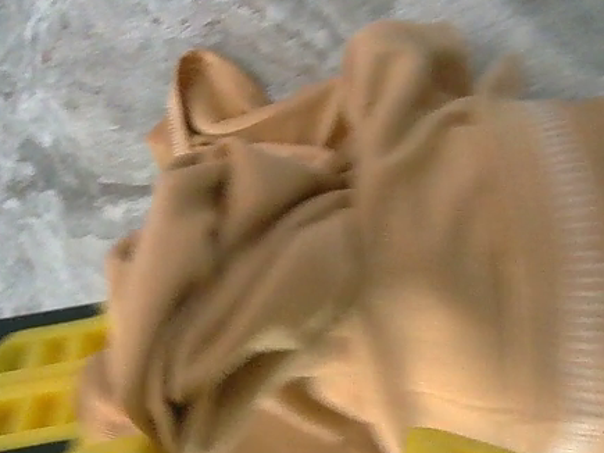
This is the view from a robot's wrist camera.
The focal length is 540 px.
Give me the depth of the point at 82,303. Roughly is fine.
approx. 49 centimeters
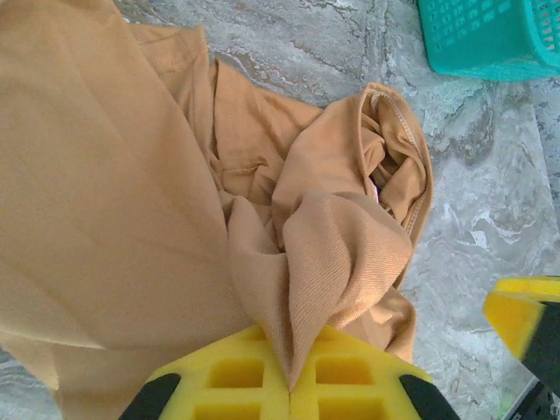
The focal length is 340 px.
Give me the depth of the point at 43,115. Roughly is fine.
approx. 16 centimeters
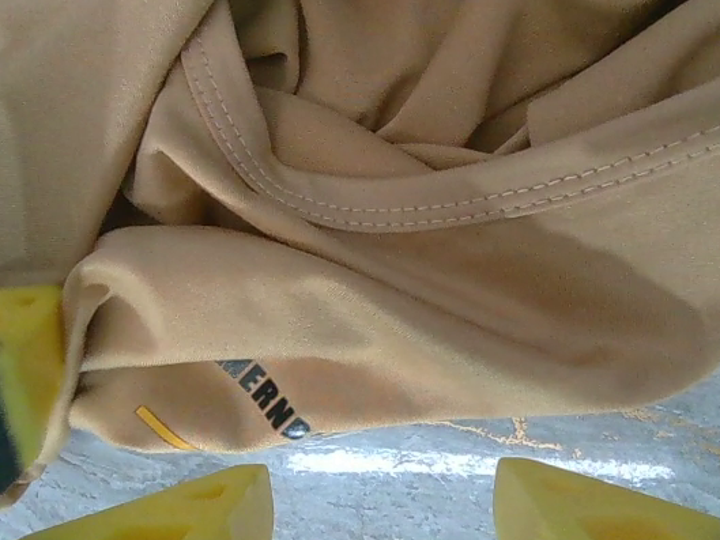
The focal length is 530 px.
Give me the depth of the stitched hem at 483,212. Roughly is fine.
approx. 11 centimeters
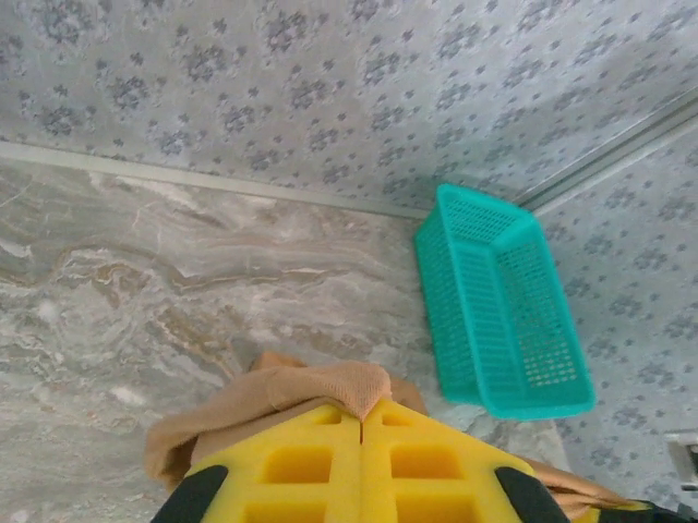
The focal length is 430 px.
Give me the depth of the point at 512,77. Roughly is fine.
approx. 53 centimeters
